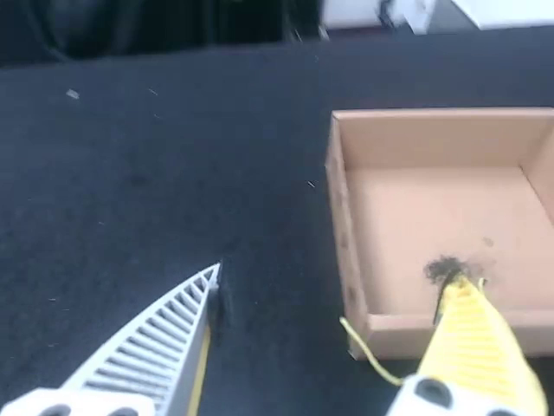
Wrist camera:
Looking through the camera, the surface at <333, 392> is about 0.22 m away.
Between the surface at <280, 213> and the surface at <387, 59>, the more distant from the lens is the surface at <387, 59>.
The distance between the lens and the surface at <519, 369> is 0.08 m.
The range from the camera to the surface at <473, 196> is 0.29 m.
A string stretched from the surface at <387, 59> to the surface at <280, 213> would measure 0.22 m.
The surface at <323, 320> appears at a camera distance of 0.24 m.
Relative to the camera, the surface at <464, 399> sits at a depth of 0.07 m.
